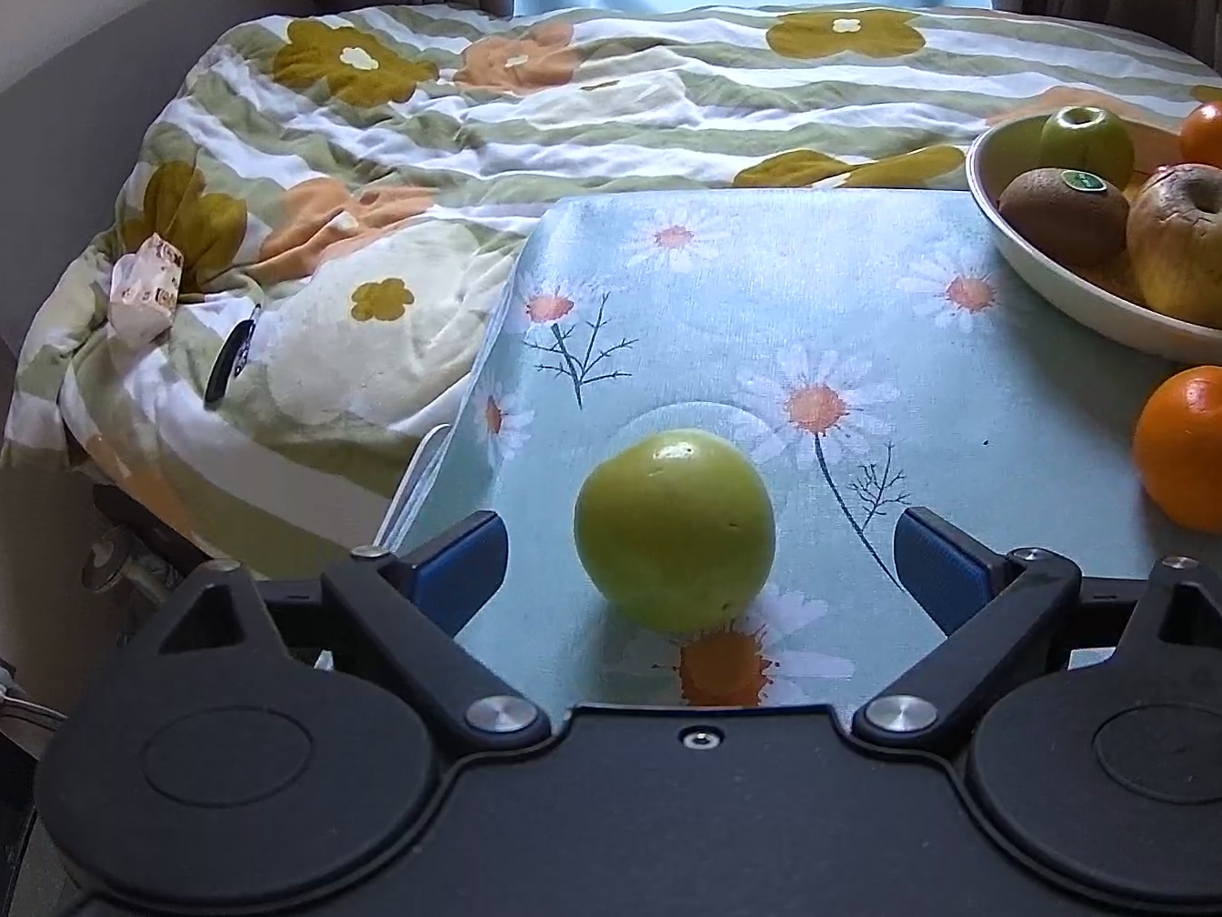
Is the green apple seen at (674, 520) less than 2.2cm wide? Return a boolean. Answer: false
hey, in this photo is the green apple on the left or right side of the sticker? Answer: left
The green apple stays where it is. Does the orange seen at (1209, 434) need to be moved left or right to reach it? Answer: left
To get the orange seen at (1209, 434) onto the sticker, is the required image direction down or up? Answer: up
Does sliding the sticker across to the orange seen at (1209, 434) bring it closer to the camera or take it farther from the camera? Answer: closer
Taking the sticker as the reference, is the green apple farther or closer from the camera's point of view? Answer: closer
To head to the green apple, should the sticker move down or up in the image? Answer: down
